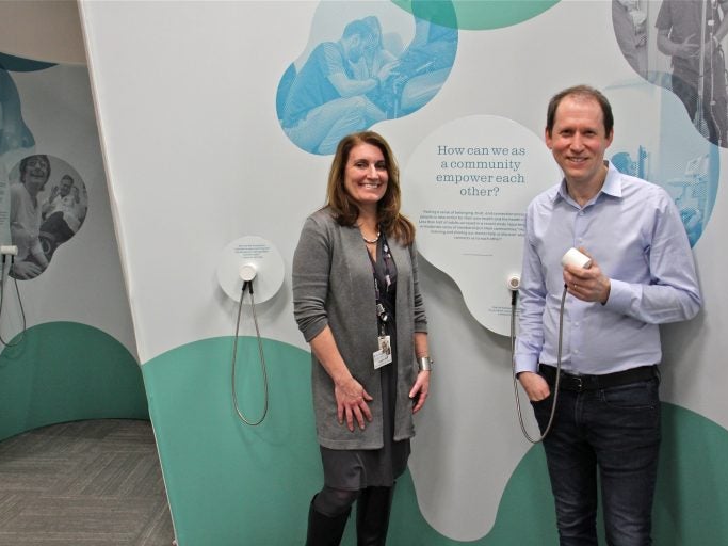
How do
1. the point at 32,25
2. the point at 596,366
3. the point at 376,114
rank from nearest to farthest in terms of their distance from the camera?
the point at 596,366 → the point at 376,114 → the point at 32,25

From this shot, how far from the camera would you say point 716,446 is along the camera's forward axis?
1.56 m

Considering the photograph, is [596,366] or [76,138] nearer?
[596,366]

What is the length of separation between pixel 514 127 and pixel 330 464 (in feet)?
3.78

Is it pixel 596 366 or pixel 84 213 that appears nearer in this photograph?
pixel 596 366

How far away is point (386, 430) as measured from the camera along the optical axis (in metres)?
1.57

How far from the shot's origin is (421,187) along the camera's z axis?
5.84 ft

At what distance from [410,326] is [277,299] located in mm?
522

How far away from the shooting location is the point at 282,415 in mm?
1918

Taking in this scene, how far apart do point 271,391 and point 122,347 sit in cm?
195

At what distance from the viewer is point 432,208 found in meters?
1.79

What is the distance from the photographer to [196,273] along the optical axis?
1.87 metres

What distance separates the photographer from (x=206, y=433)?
1928 millimetres

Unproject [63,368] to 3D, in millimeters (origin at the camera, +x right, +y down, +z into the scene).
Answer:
(-1851, 588, 3375)

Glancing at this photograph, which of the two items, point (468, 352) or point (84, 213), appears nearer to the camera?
point (468, 352)

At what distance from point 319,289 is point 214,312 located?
0.56 m

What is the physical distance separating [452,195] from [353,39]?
592mm

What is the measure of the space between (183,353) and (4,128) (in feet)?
6.83

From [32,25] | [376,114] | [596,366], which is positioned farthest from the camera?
[32,25]

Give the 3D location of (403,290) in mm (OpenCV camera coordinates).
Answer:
(112, 50, 1573)

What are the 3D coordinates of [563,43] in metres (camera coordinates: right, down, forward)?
(0.60, -0.69, 1.67)

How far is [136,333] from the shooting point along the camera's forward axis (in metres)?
1.88

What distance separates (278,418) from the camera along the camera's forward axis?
192 centimetres
